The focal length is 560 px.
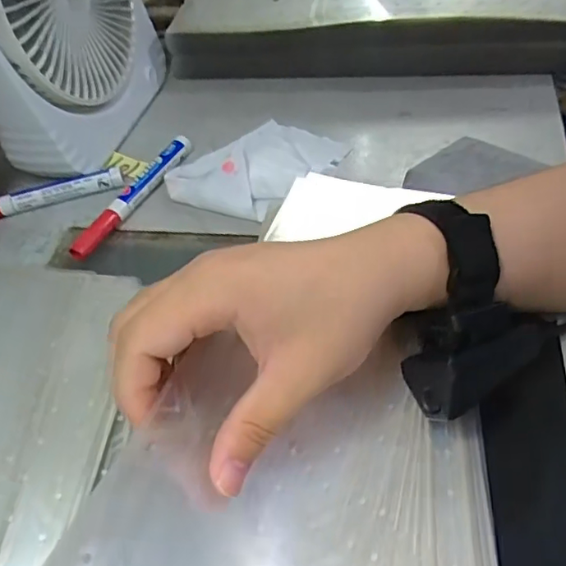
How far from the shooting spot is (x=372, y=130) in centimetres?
48.6

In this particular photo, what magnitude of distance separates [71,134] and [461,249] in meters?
0.343

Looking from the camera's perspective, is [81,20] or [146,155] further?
[146,155]

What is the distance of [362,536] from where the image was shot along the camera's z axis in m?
0.242

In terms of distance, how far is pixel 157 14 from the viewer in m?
0.740

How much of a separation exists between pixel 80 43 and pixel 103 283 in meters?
0.214

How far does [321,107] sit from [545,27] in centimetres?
21.2

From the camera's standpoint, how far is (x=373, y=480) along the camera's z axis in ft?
0.842

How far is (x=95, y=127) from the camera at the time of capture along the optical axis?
481 mm

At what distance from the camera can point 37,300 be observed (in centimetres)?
35.2

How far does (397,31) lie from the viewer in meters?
0.496

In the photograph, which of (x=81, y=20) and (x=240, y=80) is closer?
(x=81, y=20)

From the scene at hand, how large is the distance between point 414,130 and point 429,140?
19mm

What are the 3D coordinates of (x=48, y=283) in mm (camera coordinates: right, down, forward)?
(-146, -1, 362)

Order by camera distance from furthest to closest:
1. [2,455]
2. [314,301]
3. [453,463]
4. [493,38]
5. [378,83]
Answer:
[378,83]
[493,38]
[2,455]
[453,463]
[314,301]

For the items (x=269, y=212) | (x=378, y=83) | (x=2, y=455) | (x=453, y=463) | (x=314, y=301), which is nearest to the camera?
(x=314, y=301)

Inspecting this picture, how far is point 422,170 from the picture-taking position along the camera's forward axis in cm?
40.2

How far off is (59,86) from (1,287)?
17.5 cm

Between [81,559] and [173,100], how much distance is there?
1.533ft

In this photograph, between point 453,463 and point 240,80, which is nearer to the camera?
point 453,463

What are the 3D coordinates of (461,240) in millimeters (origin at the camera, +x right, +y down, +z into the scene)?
(83, -20, 255)

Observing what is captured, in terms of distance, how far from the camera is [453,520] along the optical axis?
24.5 centimetres

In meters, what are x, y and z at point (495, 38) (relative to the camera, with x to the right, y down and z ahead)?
(0.194, -0.223, 0.487)
